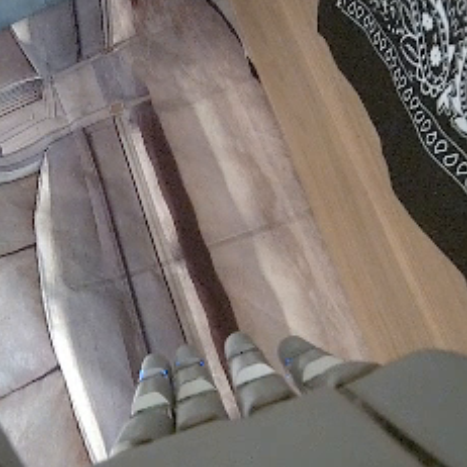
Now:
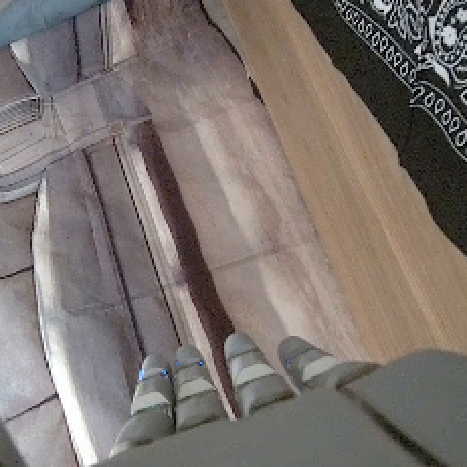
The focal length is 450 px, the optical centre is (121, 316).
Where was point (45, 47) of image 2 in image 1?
[45, 27]
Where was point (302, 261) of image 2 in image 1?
[296, 238]
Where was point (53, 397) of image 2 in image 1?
[56, 368]
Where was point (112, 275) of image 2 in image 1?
[112, 252]
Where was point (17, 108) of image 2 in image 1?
[19, 88]
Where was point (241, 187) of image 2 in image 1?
[238, 165]
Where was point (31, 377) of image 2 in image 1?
[34, 349]
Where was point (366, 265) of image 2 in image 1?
[356, 239]
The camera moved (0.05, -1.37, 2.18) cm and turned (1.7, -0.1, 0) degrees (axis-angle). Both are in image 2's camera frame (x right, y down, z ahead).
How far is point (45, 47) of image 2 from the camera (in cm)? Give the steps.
In image 1: (45, 27)
Lens distortion: small, but non-square pixels can throw off triangulation
Depth: about 88.9 cm
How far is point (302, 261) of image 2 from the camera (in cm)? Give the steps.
In image 1: (296, 238)
Lens distortion: small, but non-square pixels can throw off triangulation
Depth: about 57.9 cm
